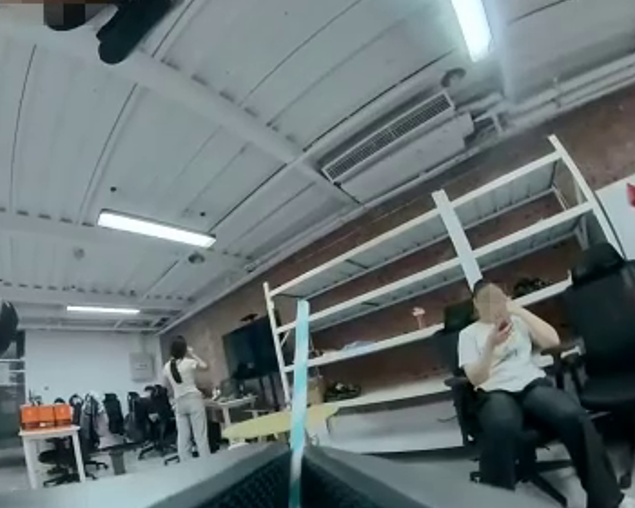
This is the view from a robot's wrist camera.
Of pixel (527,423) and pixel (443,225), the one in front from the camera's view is pixel (527,423).
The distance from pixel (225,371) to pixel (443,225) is 3.5 m.
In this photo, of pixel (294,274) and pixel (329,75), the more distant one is pixel (294,274).
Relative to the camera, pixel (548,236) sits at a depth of 1.6 m.
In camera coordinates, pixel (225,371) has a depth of 3.7 m.
